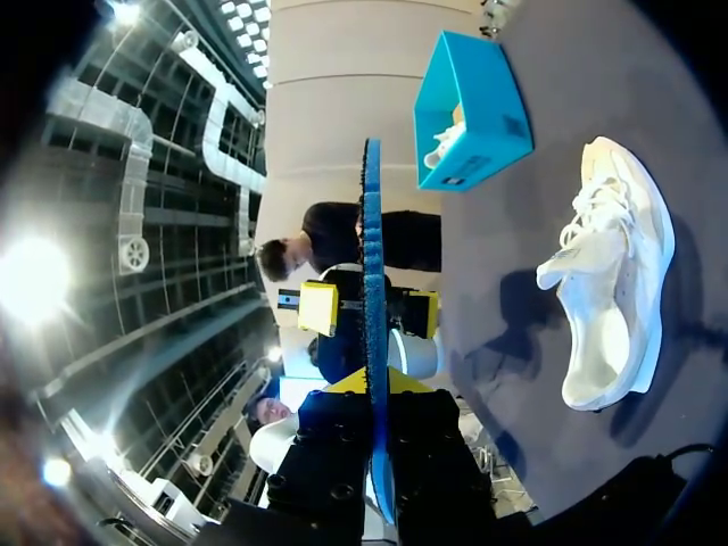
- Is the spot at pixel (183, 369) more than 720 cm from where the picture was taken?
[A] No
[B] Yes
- [A]
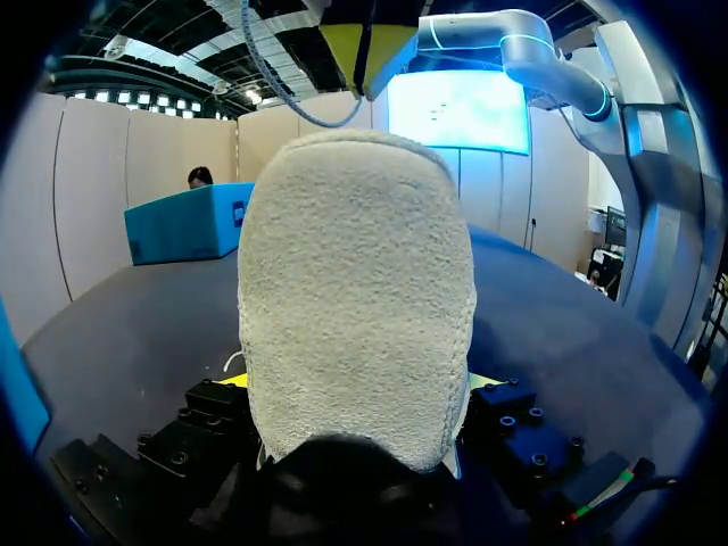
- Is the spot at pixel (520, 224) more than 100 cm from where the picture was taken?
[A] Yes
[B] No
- [A]
